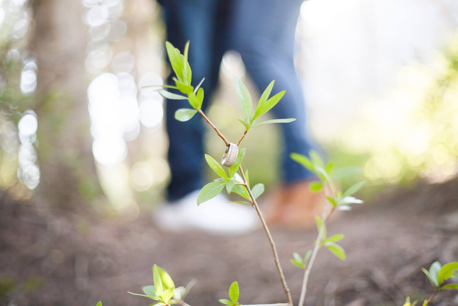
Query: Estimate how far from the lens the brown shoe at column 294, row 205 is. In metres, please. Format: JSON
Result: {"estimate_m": 0.929}
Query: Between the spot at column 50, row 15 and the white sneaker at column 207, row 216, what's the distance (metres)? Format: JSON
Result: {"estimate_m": 0.759}
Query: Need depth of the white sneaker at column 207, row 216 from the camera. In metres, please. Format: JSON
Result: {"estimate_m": 1.013}
